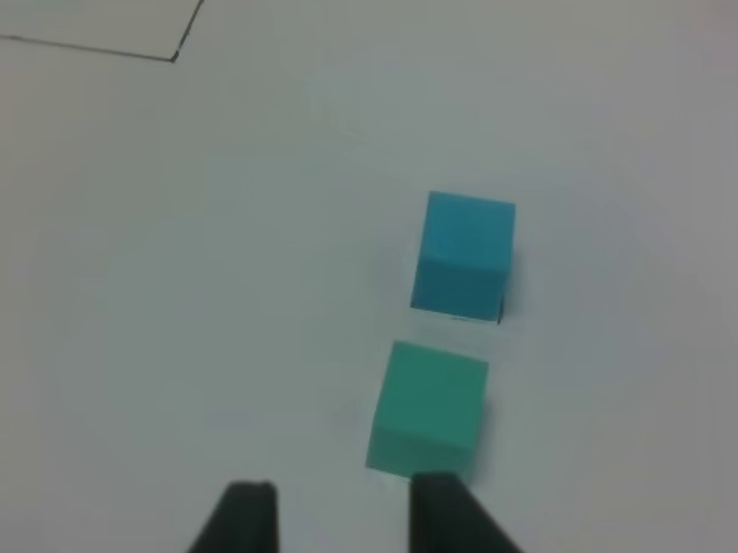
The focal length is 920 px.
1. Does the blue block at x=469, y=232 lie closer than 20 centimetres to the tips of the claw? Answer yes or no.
No.
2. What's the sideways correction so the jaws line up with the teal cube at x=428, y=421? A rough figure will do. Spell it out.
Right by five centimetres.
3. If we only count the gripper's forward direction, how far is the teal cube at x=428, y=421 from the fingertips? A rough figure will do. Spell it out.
Twenty centimetres.
